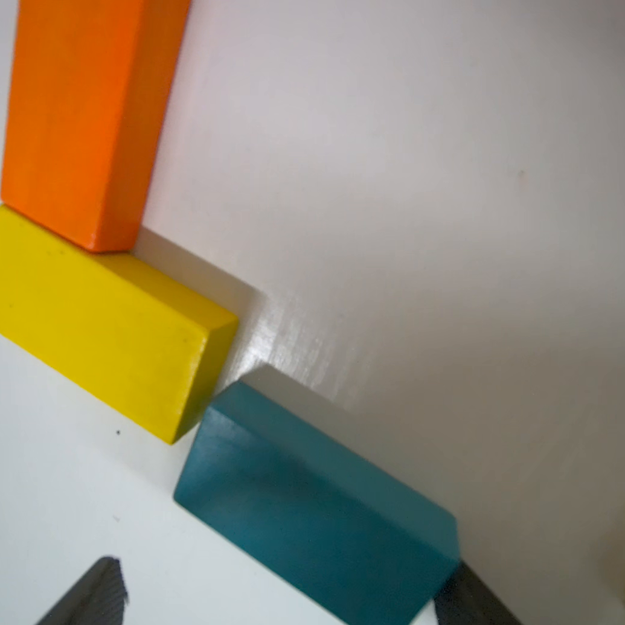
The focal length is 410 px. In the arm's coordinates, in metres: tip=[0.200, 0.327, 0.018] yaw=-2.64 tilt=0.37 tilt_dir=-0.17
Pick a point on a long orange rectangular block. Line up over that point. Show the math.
Long orange rectangular block: at (94, 65)
Spot straight below the gripper: (285, 556)
Error right in the picture ≈ -0.036 m
Error up in the picture ≈ 0.104 m
Picture right, in the arm's axes = (cos(yaw), sin(yaw)) = (cos(-2.64), sin(-2.64)) = (-0.877, -0.481)
Picture up, in the arm's axes = (-sin(yaw), cos(yaw)) = (0.481, -0.877)
Move = error right × picture right + error up × picture up = -0.036 × (-0.877, -0.481) + 0.104 × (0.481, -0.877) = (0.082, -0.074) m
Target = tip + move = (0.200, 0.327) + (0.082, -0.074) = (0.282, 0.253) m
Distance to move = √(0.082² + (-0.074)²) = 0.110 m
Lined up to begin with (within 0.02 m)? 0.110 ≥ 0.02, so no
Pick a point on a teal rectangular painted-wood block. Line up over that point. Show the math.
Teal rectangular painted-wood block: at (323, 518)
Spot straight below the gripper: (285, 556)
Error right in the picture ≈ 0.011 m
Error up in the picture ≈ 0.022 m
Picture right, in the arm's axes = (cos(yaw), sin(yaw)) = (cos(-2.64), sin(-2.64)) = (-0.877, -0.481)
Picture up, in the arm's axes = (-sin(yaw), cos(yaw)) = (0.481, -0.877)
Move = error right × picture right + error up × picture up = 0.011 × (-0.877, -0.481) + 0.022 × (0.481, -0.877) = (0.001, -0.025) m
Target = tip + move = (0.200, 0.327) + (0.001, -0.025) = (0.201, 0.302) m
Distance to move = √(0.001² + (-0.025)²) = 0.025 m
Lined up to begin with (within 0.02 m)? 0.025 ≥ 0.02, so no
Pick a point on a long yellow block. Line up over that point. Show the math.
Long yellow block: at (98, 314)
Spot straight below the gripper: (285, 556)
Error right in the picture ≈ -0.041 m
Error up in the picture ≈ 0.059 m
Picture right, in the arm's axes = (cos(yaw), sin(yaw)) = (cos(-2.64), sin(-2.64)) = (-0.877, -0.481)
Picture up, in the arm's axes = (-sin(yaw), cos(yaw)) = (0.481, -0.877)
Move = error right × picture right + error up × picture up = -0.041 × (-0.877, -0.481) + 0.059 × (0.481, -0.877) = (0.064, -0.032) m
Target = tip + move = (0.200, 0.327) + (0.064, -0.032) = (0.264, 0.295) m
Distance to move = √(0.064² + (-0.032)²) = 0.072 m
Lined up to begin with (within 0.02 m)? 0.072 ≥ 0.02, so no
